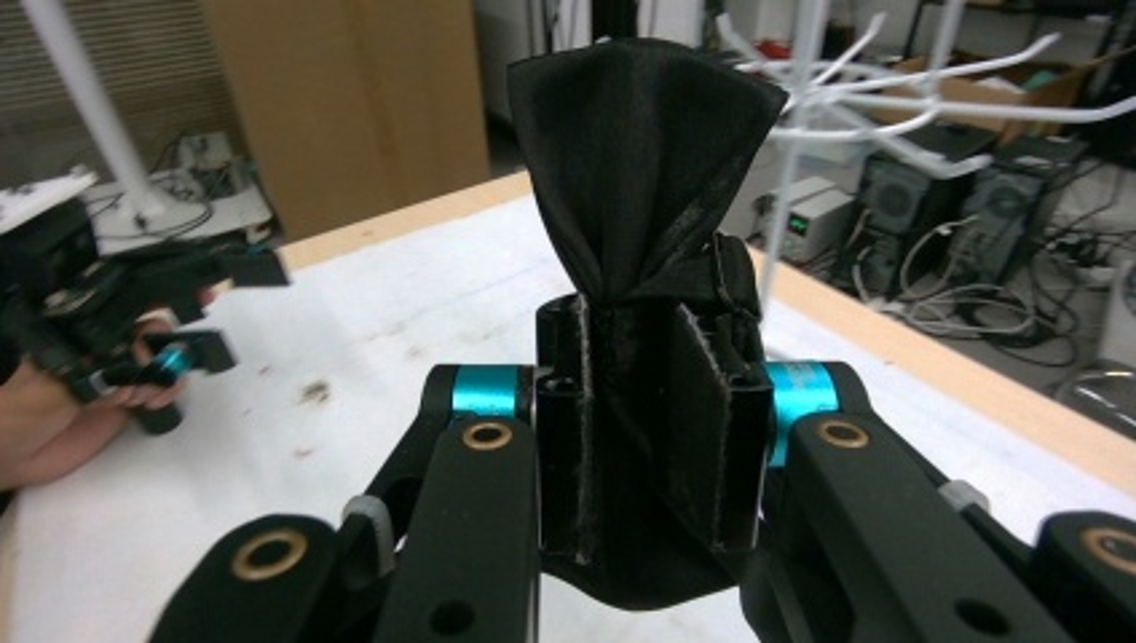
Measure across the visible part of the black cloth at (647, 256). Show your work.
True span ≈ 9.1 cm
Edges: (647, 41), (647, 606)
Apparent span = 606 - 41 = 565 px
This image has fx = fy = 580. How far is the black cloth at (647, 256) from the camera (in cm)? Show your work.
Distance from the camera = focal length × true span / apparent span = 580 × 9.1 / 565 = 9.3 cm
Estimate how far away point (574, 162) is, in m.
0.098
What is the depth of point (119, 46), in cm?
189.4
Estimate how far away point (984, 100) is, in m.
2.039
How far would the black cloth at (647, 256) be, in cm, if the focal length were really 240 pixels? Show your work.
Distance from the camera = focal length × true span / apparent span = 240 × 9.1 / 565 = 3.9 cm
